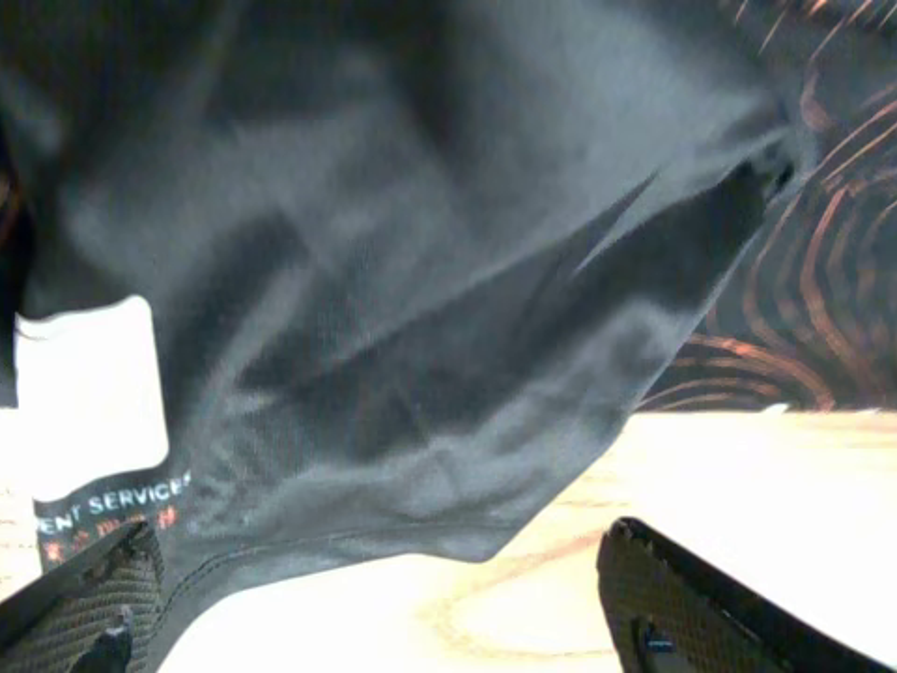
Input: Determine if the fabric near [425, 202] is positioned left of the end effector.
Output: no
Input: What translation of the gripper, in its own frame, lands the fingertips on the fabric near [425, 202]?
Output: 1.1 cm to the right, 3.7 cm up, 7.3 cm forward
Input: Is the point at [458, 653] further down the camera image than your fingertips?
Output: yes
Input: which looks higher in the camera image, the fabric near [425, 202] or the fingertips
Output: the fabric near [425, 202]
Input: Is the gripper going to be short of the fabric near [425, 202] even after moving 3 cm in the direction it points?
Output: yes
